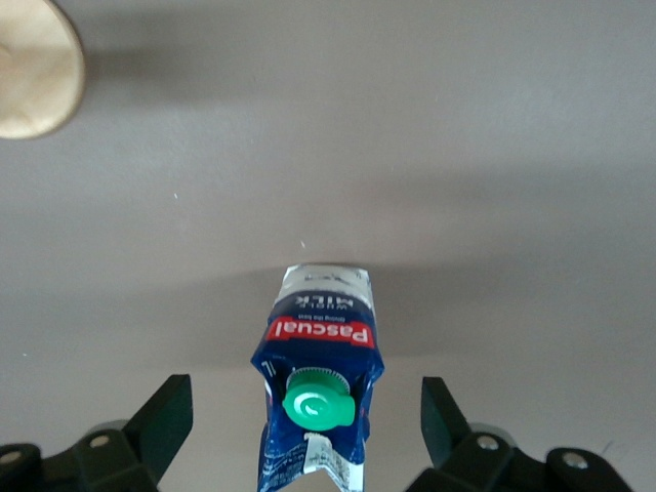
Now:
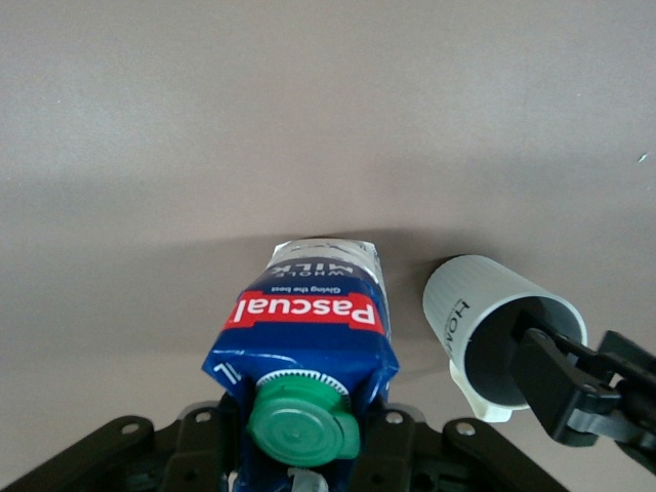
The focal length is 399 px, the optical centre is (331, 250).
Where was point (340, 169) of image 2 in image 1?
out of view
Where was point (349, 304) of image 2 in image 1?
moved
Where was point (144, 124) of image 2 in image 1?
[503, 116]
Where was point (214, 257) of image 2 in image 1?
[542, 230]
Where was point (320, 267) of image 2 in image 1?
moved
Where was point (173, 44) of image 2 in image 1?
[539, 48]
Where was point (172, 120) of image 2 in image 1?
[527, 112]
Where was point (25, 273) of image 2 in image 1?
[380, 245]
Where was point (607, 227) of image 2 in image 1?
out of view
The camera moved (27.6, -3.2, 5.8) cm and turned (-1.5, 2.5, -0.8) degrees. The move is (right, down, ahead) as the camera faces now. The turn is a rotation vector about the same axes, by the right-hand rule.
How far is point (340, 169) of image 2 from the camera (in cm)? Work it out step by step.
In image 1: out of view, so can't triangulate
Depth ≈ 30.7 cm
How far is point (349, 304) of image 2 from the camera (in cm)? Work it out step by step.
In image 1: it moved, so can't triangulate
Depth ≈ 14.9 cm
